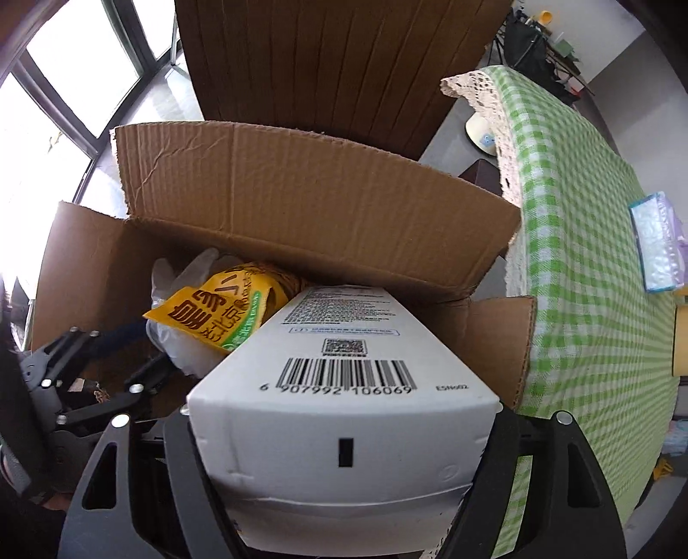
Q: distance between the surface at [214, 155] and the cardboard box near [301, 202] in inches? Leave out the unit. Answer: 2.3
depth from camera for the carton near [344, 387]
[inches] Leave out the unit. Answer: 2.3
Does the surface at [321, 91] or the surface at [414, 246] sit farther from the camera? Answer: surface at [321, 91]
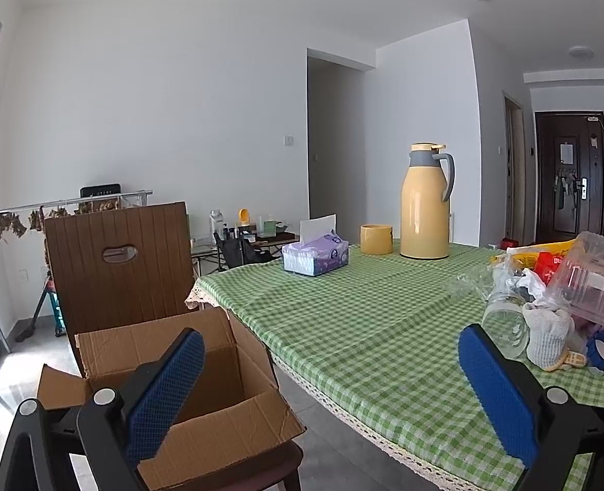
Q: distance between the open cardboard box near [215, 386] and the chair near [128, 266] in inches? Leave out the unit. Answer: 14.9
depth from camera for the open cardboard box near [215, 386]
[inches] Leave out the unit. Answer: 22.0
Does the surface at [398, 80] or the chair near [128, 266] sit farther from the camera? Answer: surface at [398, 80]
